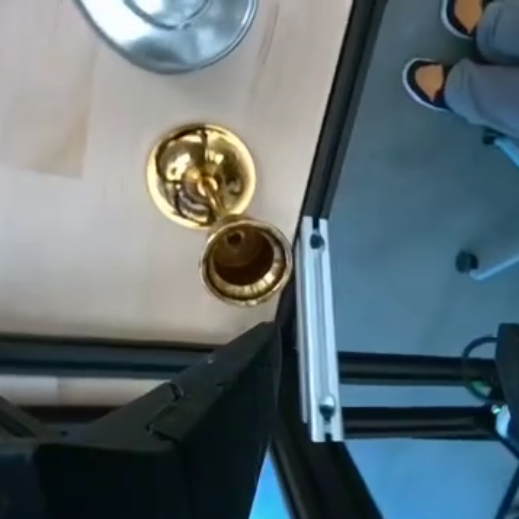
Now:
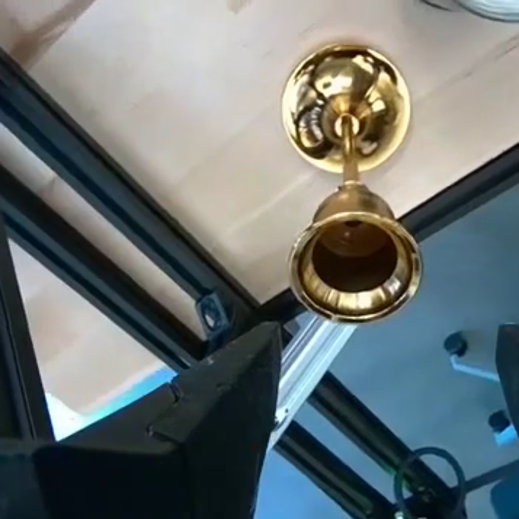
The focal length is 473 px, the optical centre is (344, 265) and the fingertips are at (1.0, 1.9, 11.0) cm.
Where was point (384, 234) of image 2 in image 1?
[250, 229]
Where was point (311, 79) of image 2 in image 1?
[161, 175]
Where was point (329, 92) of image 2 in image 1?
[178, 174]
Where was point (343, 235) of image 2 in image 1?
[234, 253]
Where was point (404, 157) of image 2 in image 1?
[266, 173]
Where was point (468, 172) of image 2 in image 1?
[317, 140]
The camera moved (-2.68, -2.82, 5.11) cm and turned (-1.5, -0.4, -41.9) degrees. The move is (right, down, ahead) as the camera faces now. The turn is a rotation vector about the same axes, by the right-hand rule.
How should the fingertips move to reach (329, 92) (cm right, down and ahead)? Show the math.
Same point in image 1: (178, 174)
Lens distortion: small
Corrected for the turn = (178, 174) rotated by (1.5, 0.4, 41.9) degrees = (288, 75)
Shift in x = 288 - 329 = -41 px
Pixels from centre = 288 - 344 = -56 px
Depth = (focal length * move right - pixels from centre * move ahead) / shift = (473 * (-2.68) - (-56) * 5.11) / (-41) = (-1267.64 - (-286.16)) / (-41) = -981.48 / (-41) = 23.9 cm
Right of the camera = (x - centre x) * depth / focal length = (329 - 344) * 23.9 / 473 = -0.8 cm
Down from the camera = (y - centre y) * depth / focal length = (92 - 265) * 23.9 / 473 = -8.7 cm
From the fingertips = (right, down, depth) - fingertips = (-0.8, -8.7, 23.9) - (1.0, 1.9, 11.0) = (-1.8, -10.6, 12.9) cm
Between the fingers? no
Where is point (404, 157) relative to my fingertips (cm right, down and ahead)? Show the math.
Same point in image 1: (266, 173)
Lens distortion: small
Corrected for the turn = (266, 173) rotated by (1.5, 0.4, 41.9) degrees = (355, 134)
Shift in x = 355 - 404 = -49 px
Pixels from centre = 355 - 344 = 11 px
Depth = (focal length * move right - pixels from centre * move ahead) / shift = (473 * (-2.68) - 11 * 5.11) / (-49) = (-1267.64 - 56.21) / (-49) = -1323.85 / (-49) = 27.0 cm
Right of the camera = (x - centre x) * depth / focal length = (404 - 344) * 27.0 / 473 = 3.4 cm
Down from the camera = (y - centre y) * depth / focal length = (157 - 265) * 27.0 / 473 = -6.2 cm
From the fingertips = (right, down, depth) - fingertips = (3.4, -6.2, 27.0) - (1.0, 1.9, 11.0) = (2.4, -8.1, 16.0) cm
Between the fingers? no
